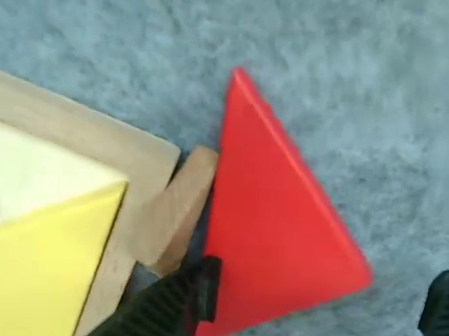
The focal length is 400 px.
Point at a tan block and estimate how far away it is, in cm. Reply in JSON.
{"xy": [181, 207], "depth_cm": 10.1}
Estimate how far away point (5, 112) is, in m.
0.088
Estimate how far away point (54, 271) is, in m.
0.110
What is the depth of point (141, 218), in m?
0.103
